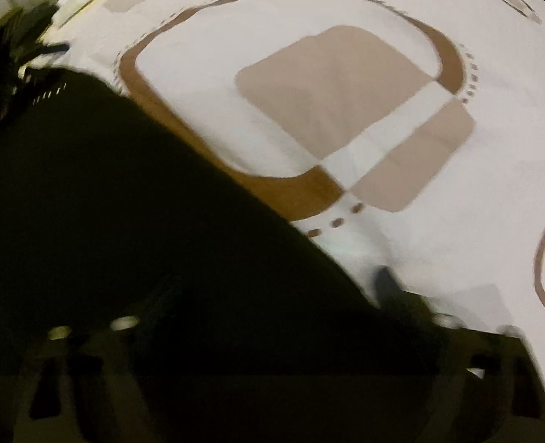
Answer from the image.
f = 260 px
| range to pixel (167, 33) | 6.9 in |
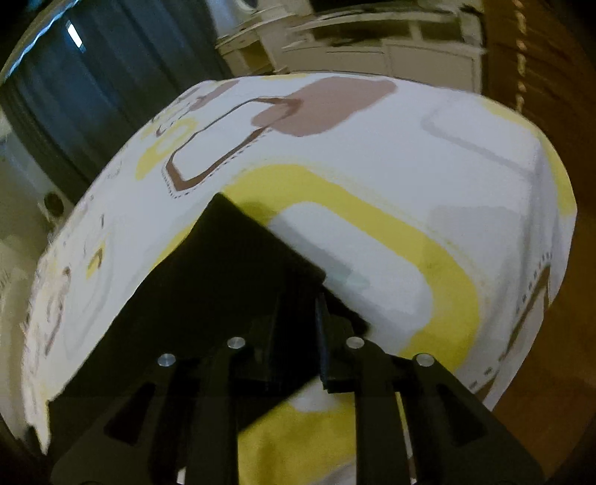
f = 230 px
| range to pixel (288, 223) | 7.3 in |
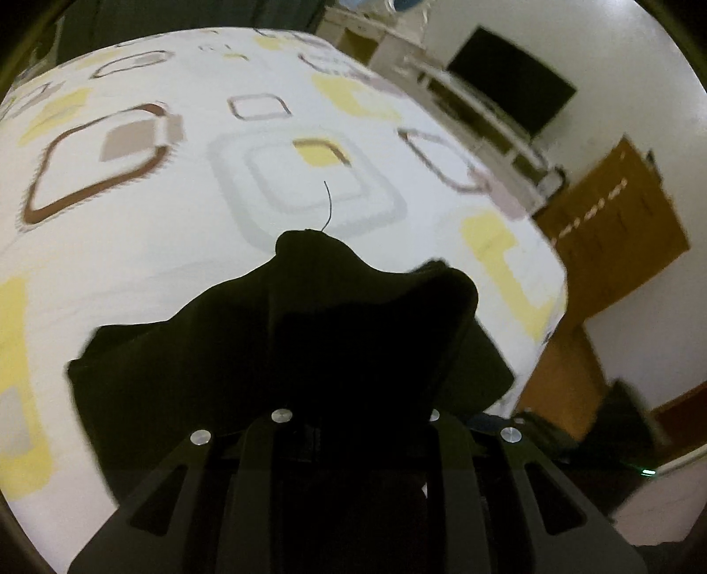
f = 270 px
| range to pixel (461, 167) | 22.9 in |
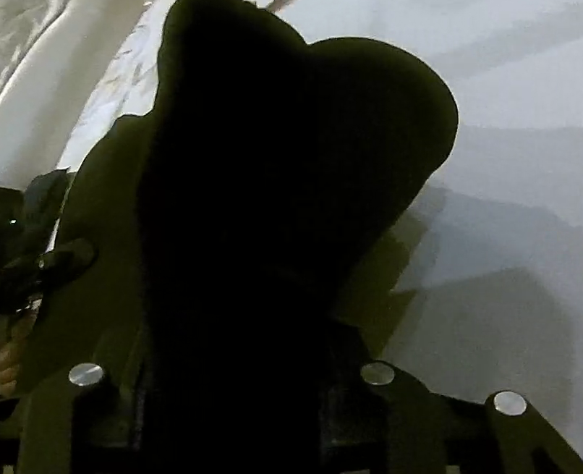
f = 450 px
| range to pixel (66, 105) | 46.0 in |
